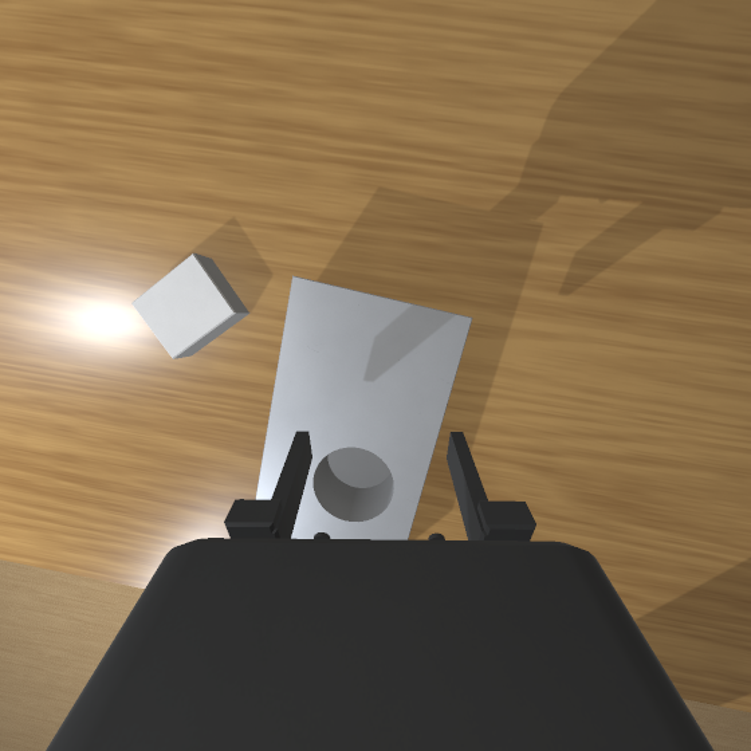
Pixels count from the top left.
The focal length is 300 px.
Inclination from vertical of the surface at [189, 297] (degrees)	90 degrees
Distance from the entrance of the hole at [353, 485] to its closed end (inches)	1.5 in
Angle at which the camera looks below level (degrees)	78 degrees
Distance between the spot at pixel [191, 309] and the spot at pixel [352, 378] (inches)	4.5 in
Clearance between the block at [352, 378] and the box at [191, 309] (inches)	1.6 in
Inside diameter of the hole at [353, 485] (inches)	1.9 in
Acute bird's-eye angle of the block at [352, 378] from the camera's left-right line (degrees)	77 degrees
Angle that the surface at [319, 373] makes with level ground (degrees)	0 degrees
